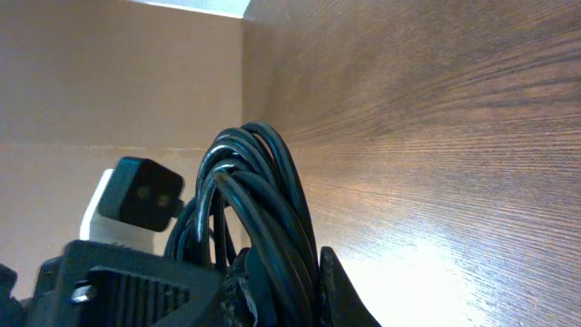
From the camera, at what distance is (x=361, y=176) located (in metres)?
0.338

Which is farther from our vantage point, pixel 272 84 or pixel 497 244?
pixel 272 84

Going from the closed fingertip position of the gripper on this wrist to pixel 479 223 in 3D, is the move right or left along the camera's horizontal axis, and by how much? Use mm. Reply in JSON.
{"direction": "right", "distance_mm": 136}

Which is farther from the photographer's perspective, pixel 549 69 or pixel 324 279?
pixel 549 69

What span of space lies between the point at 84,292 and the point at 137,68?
2.747ft

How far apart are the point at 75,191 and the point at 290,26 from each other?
2.286ft

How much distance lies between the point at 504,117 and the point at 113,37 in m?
0.924

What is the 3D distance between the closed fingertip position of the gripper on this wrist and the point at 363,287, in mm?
277

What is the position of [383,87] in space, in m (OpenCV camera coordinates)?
(0.098, -0.077, 0.303)

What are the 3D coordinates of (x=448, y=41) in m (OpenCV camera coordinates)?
(0.127, -0.095, 0.230)

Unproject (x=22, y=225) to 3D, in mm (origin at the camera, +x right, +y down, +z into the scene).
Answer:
(-673, 161, 739)

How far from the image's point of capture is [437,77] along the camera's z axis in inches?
9.46

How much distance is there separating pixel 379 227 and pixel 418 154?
0.092 meters

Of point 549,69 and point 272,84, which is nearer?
point 549,69

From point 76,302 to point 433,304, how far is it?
0.250 m

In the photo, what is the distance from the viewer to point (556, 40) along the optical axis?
166mm

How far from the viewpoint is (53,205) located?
760mm

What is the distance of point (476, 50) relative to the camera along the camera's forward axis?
0.686 ft

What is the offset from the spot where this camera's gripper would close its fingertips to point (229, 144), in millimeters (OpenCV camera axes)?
(-25, -42, 32)

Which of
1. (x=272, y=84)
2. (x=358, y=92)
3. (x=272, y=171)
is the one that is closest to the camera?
(x=272, y=171)

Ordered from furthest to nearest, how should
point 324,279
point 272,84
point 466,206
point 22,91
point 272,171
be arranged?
point 22,91
point 272,84
point 466,206
point 272,171
point 324,279

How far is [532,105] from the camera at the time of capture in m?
0.176

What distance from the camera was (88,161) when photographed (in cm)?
78.5

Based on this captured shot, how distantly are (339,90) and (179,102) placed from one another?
0.616 meters

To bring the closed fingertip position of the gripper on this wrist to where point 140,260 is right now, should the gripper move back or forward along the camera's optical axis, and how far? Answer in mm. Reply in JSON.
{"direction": "forward", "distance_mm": 33}

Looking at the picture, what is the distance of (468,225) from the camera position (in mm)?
215

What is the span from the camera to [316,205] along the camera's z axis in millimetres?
444
